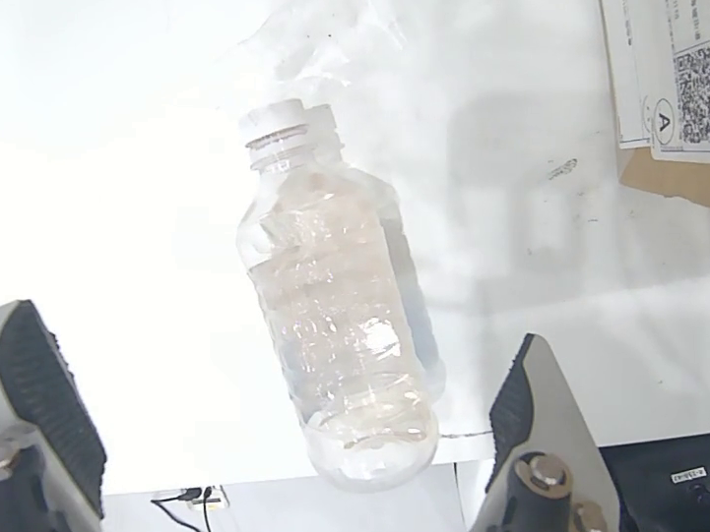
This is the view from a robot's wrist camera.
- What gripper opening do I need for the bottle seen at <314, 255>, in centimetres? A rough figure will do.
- roughly 6 centimetres
